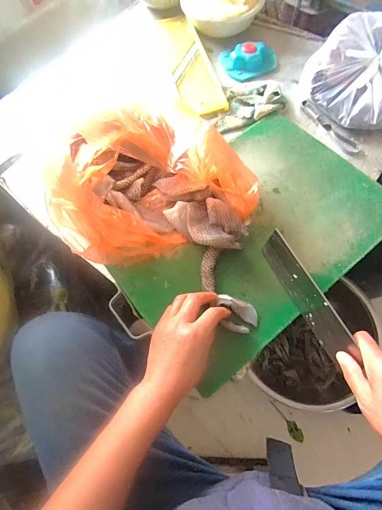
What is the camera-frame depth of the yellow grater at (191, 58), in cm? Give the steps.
Edge pixels: (170, 17), (211, 114)
Real span across the line of sight ≈ 24.4 cm
Span in the image = √((211 − 170)² + (114 − 17)²) = 105 px
Focal length ≈ 310 px
Distance = focal length × real span ÷ span in the image = 310 × 24.4 ÷ 105 = 72.0 cm
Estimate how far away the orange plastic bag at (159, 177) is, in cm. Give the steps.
Edge pixels: (44, 184), (259, 184)
Real span across the line of sight ≈ 34.3 cm
Span in the image = 259 − 44 = 215 px
Distance = focal length × real span ÷ span in the image = 310 × 34.3 ÷ 215 = 49.5 cm
